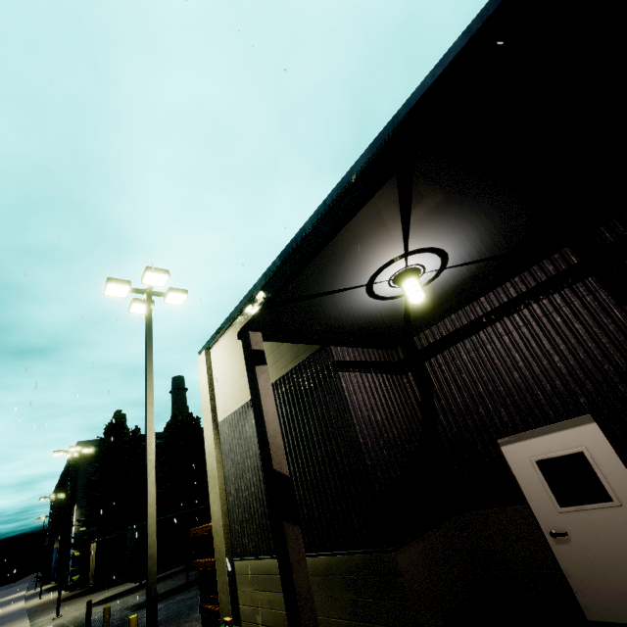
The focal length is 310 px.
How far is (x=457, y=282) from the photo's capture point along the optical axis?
204 inches

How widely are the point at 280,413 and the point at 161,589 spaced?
796 inches

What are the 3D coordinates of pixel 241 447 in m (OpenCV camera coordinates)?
(-1.93, 3.59, 8.41)

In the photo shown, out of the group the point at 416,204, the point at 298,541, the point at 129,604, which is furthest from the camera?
the point at 129,604

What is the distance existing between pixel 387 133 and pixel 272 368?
18.1ft

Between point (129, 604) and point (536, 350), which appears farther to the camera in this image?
point (129, 604)

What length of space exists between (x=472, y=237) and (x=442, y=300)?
67.5 inches

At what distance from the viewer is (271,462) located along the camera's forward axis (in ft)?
12.9

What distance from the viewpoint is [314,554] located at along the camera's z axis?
5.79 meters

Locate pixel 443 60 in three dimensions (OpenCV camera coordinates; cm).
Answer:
(198, -387, 479)

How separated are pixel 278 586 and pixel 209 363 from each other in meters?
6.29

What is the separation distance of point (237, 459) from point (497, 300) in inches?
291

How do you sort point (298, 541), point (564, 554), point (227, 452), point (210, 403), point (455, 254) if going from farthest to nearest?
1. point (210, 403)
2. point (227, 452)
3. point (564, 554)
4. point (455, 254)
5. point (298, 541)

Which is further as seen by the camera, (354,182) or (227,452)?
(227,452)

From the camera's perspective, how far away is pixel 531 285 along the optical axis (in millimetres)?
5418

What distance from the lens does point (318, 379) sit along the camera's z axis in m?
6.35

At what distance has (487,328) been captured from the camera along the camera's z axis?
19.3 feet

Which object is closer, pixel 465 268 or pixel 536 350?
pixel 465 268

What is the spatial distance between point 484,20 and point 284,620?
10.9 meters

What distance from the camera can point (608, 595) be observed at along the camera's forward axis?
4.36m

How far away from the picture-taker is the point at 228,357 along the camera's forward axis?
380 inches

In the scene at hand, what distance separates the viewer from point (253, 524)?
7555mm

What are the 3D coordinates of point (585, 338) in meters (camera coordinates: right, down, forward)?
(4.15, 0.38, 4.79)
